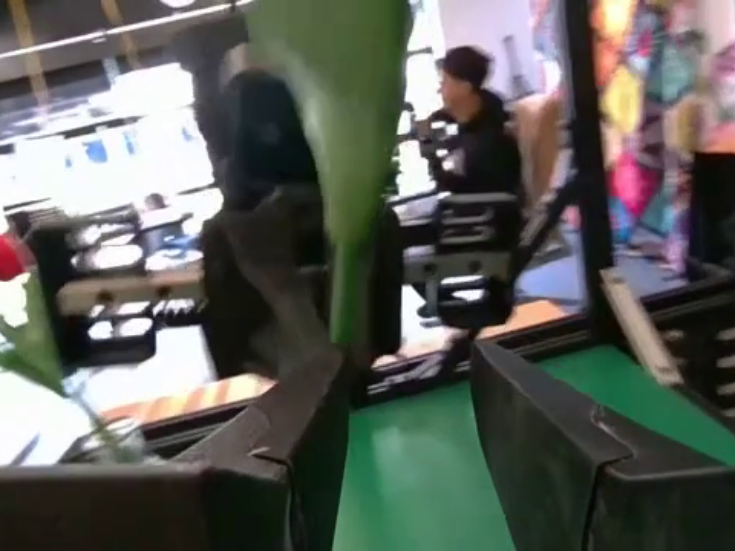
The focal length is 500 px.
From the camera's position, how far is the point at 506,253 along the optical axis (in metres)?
0.22

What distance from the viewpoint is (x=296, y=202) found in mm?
191

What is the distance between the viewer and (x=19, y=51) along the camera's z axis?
393.5 cm

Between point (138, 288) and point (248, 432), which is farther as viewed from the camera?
point (138, 288)

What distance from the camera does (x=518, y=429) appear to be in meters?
0.08

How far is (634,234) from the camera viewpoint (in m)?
3.09

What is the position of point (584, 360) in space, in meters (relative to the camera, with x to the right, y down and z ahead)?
(0.276, 0.108, 0.631)

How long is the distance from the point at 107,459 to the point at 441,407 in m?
0.36

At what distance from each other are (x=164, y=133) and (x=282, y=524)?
469.2 cm

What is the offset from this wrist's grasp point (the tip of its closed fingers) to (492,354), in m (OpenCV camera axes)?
(0.015, -0.005, -0.014)

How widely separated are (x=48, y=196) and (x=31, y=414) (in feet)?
6.67

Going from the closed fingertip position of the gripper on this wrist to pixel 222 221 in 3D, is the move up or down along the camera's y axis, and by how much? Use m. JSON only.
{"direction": "up", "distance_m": 0.039}

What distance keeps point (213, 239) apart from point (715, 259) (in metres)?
3.03

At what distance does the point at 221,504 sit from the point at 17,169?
5011 mm

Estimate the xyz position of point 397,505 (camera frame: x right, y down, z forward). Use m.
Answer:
(0.028, 0.218, 0.467)

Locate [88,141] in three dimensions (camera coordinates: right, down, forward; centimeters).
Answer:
(-234.2, -112.3, 411.7)

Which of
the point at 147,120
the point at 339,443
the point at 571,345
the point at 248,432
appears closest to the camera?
the point at 248,432

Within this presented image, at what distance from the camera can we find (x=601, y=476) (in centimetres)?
5.7

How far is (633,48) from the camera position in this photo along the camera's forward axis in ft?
8.73

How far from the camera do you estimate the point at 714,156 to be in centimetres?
236.2

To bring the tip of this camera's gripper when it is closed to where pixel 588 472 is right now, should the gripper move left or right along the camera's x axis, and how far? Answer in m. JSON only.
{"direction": "right", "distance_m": 0.017}

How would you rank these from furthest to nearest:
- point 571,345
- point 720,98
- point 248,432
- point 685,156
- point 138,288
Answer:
1. point 685,156
2. point 720,98
3. point 571,345
4. point 138,288
5. point 248,432

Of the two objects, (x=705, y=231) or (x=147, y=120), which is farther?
(x=147, y=120)

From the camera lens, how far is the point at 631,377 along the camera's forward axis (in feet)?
1.89

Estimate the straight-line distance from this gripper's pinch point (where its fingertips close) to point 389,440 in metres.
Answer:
0.49

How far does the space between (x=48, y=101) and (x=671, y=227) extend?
4.66 meters

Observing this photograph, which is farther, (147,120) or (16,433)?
(147,120)
